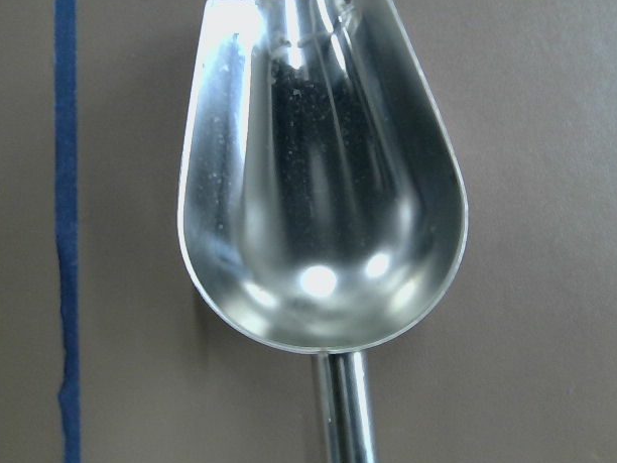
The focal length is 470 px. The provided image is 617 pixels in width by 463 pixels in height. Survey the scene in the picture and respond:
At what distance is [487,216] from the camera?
20.4 centimetres

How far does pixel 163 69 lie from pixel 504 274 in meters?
0.174

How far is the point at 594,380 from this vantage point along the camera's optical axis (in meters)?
0.201

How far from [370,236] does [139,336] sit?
0.352ft

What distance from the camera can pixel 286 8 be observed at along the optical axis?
0.665ft

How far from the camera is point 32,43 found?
20.5cm

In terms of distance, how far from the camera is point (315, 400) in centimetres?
19.9

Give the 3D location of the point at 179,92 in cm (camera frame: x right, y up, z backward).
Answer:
(-5.7, 6.1, -20.5)

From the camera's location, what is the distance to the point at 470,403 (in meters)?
0.200

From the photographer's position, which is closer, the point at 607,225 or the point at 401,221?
the point at 401,221

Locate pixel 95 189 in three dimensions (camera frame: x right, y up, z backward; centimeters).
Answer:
(-9.3, 1.8, -20.2)

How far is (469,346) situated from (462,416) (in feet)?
0.097

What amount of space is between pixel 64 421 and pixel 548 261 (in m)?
0.220

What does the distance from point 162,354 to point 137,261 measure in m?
0.041

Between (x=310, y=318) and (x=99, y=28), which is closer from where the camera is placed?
(x=310, y=318)

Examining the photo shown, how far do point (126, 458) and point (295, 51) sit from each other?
0.188 meters

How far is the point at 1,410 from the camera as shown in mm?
198

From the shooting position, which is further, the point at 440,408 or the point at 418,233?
the point at 440,408

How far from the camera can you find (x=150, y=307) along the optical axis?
0.657ft

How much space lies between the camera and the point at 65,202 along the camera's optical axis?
0.663 feet

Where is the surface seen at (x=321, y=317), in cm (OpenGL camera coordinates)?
(0.5, -3.1, -16.9)
